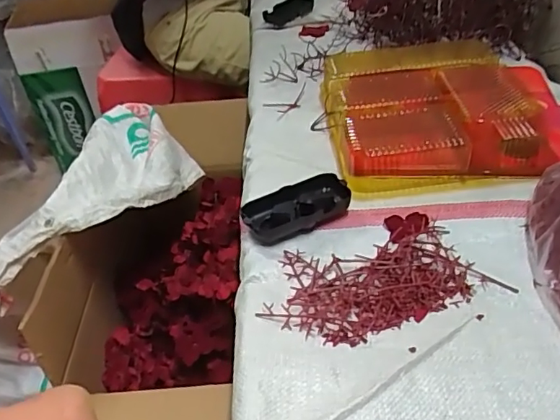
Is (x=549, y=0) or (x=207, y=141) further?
(x=207, y=141)

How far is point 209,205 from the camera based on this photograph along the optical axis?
978mm

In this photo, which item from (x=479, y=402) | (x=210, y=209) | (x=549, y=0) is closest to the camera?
(x=479, y=402)

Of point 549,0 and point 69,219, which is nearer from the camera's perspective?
point 69,219

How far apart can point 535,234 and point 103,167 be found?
0.607m

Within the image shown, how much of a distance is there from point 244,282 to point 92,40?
119.2 cm

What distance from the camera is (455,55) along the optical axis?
71.1cm

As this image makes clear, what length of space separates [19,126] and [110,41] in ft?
1.927

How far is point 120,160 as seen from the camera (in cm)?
85.8

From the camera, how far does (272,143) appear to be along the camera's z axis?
2.118ft

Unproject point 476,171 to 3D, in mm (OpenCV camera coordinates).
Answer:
(213, -42, 564)

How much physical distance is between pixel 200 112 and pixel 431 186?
0.552 meters

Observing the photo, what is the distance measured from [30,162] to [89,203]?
3.882 feet

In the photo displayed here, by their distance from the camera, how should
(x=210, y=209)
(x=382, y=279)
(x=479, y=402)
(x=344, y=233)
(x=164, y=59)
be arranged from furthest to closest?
(x=164, y=59) → (x=210, y=209) → (x=344, y=233) → (x=382, y=279) → (x=479, y=402)

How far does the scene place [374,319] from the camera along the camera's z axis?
1.416 ft

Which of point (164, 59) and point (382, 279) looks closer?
point (382, 279)

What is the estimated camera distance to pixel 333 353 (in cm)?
41.3

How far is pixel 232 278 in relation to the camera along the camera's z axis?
0.830 metres

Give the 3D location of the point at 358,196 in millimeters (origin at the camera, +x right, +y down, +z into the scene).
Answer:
(83, -14, 554)

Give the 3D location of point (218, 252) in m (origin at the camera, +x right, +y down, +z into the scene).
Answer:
(-0.098, 0.068, 0.839)

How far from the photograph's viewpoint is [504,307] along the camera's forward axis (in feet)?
1.417

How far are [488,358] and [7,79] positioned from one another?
6.277 feet

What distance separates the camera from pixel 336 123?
0.661m
